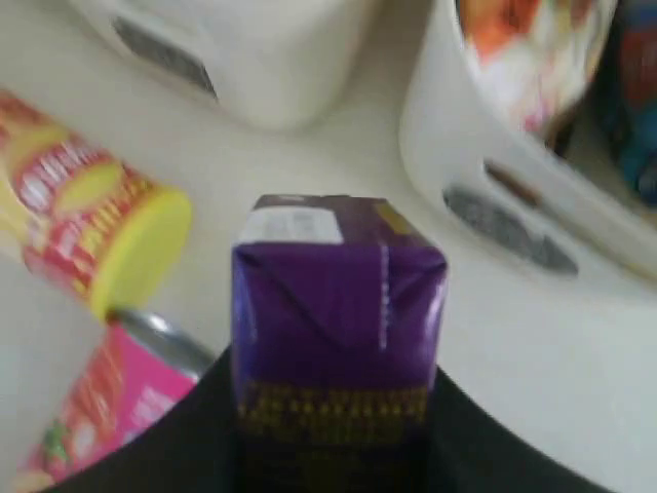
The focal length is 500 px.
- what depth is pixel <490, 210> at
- 23.7 cm
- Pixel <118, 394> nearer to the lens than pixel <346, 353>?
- No
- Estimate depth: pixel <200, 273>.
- 28.2 cm
